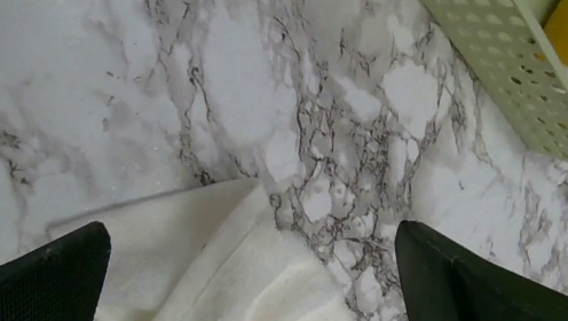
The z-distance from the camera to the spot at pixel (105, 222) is 267 mm.
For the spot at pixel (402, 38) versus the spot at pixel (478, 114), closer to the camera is the spot at pixel (402, 38).
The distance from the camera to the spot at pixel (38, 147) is 241 mm.
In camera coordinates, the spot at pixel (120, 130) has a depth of 258 mm.
